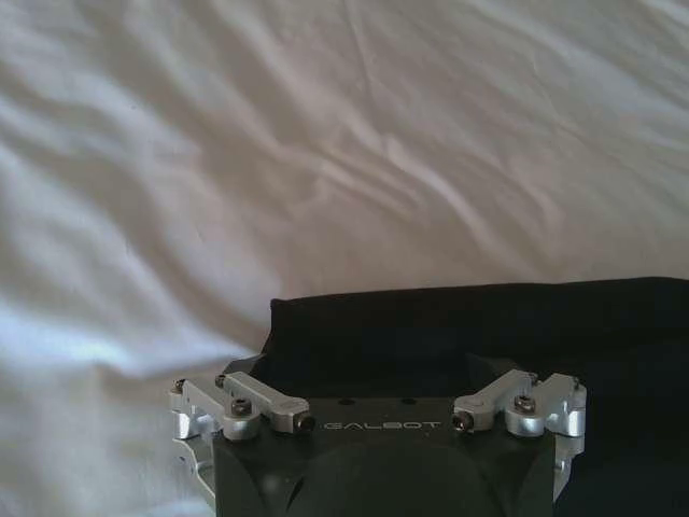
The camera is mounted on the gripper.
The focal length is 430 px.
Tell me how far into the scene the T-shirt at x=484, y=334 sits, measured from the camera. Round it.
Roughly 0.25 m
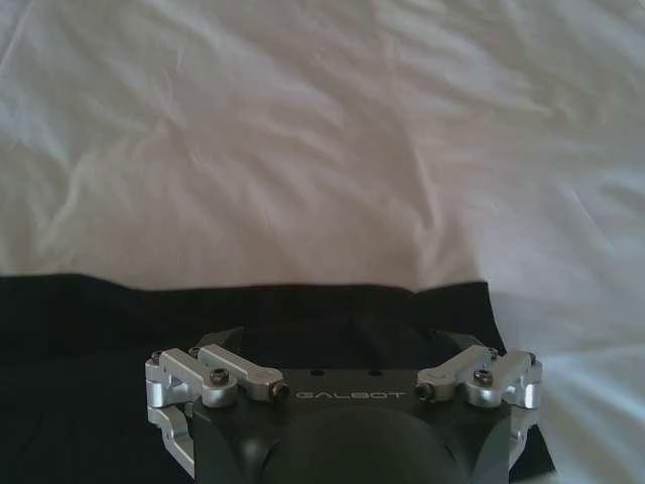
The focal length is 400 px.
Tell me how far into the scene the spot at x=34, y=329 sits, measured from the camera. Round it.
Roughly 0.25 m
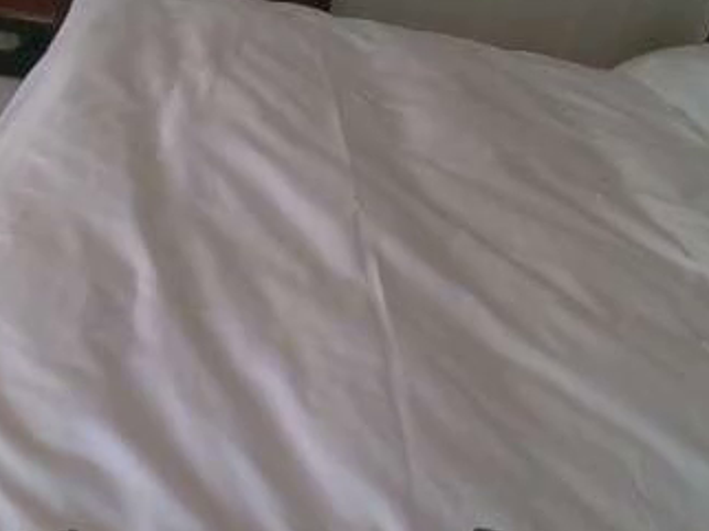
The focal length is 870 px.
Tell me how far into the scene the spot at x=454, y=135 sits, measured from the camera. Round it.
Roughly 1.15 m
